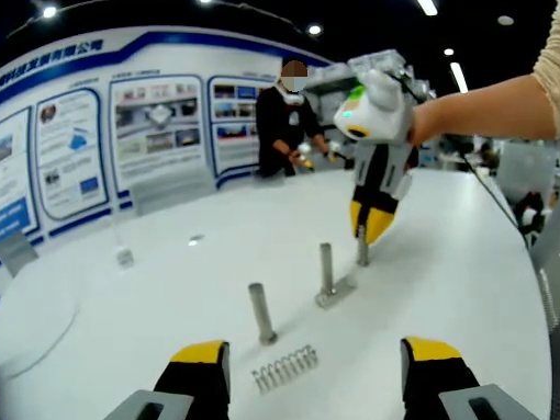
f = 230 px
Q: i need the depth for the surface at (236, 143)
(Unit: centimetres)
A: About 252.5 centimetres
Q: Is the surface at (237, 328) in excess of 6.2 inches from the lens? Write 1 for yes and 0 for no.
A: 1
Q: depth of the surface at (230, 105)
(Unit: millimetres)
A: About 2398 millimetres
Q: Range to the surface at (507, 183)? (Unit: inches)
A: About 37.7 inches
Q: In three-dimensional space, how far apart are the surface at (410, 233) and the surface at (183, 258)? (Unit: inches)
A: About 16.2 inches
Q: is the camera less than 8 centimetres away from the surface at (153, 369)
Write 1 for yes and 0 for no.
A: 0
